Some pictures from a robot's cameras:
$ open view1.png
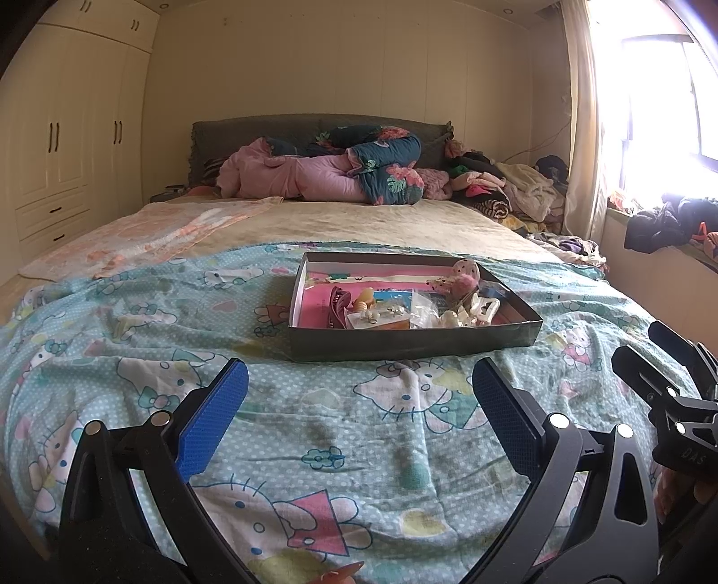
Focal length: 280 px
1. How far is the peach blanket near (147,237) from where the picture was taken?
637 millimeters
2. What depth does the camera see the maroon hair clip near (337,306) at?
314 millimeters
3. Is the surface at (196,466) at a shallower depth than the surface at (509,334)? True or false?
true
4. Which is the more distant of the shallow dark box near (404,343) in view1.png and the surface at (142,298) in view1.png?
the surface at (142,298) in view1.png
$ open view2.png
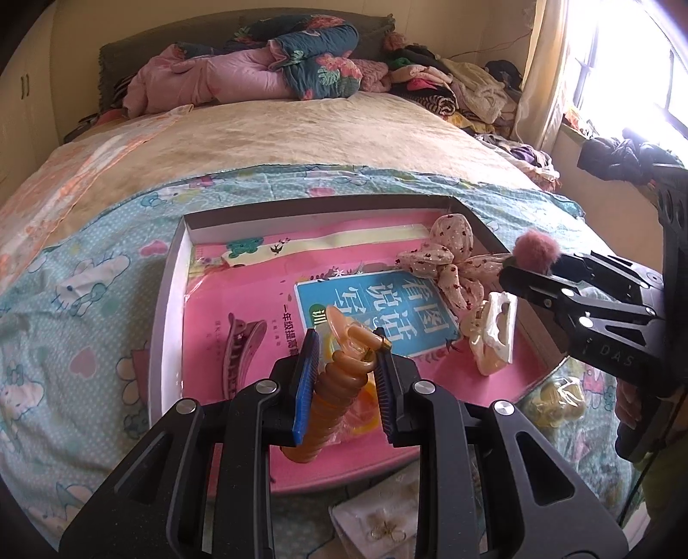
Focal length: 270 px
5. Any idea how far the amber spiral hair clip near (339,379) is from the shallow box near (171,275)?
154 millimeters
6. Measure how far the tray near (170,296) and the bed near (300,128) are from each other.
505 millimeters
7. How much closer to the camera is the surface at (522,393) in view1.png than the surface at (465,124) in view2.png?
1234 millimeters
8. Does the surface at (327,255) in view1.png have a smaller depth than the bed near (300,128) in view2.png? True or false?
true
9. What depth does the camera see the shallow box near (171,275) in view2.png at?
172 millimeters
